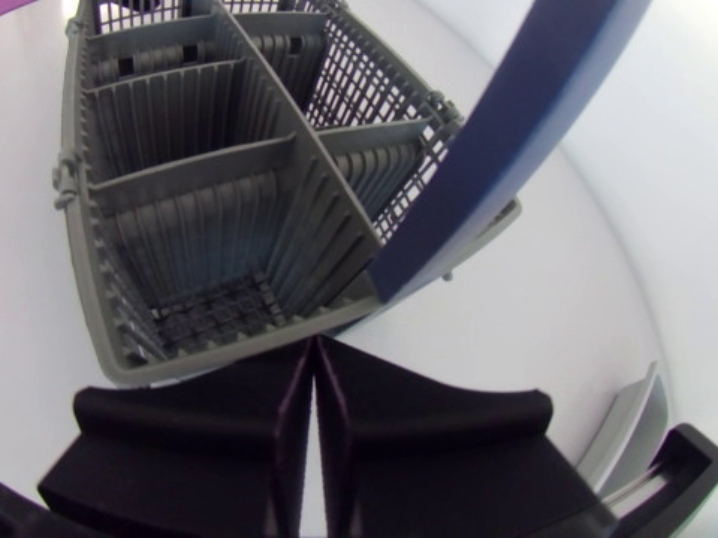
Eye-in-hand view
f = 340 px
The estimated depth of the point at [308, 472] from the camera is 0.162 m.
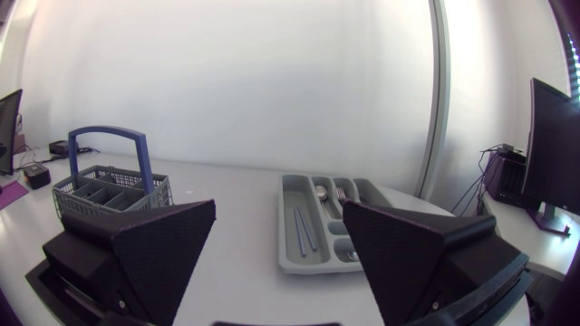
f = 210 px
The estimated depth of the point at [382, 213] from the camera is 0.067 m.
